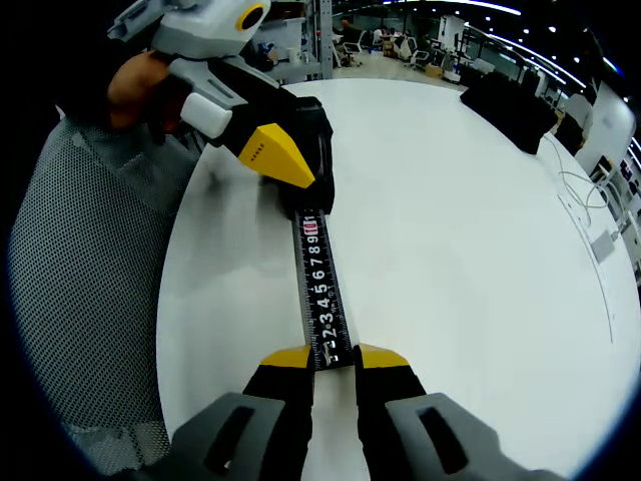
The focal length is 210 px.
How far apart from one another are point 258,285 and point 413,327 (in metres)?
0.115

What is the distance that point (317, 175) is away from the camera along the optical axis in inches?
5.81

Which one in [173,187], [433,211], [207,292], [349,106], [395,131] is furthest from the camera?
[349,106]

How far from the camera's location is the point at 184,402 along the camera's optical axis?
10.1 cm

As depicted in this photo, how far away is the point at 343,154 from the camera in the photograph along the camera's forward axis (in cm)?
22.7

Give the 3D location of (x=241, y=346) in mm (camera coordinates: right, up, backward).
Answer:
(-60, -70, -128)

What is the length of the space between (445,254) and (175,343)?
9.22 inches

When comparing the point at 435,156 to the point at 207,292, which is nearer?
the point at 207,292

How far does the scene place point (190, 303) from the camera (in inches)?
5.65

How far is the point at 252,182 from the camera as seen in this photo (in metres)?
0.209

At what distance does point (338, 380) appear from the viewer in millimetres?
116

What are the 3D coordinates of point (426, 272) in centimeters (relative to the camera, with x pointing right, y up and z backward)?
(7.5, -2.0, -15.2)

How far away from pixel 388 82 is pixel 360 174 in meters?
0.396

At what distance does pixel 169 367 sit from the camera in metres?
0.114

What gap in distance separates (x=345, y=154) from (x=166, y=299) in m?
0.237

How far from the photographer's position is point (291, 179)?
0.132 m

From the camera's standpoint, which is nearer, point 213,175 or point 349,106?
point 213,175

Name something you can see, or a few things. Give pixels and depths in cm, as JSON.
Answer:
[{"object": "blade", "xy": [318, 286], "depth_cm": 13.3}]
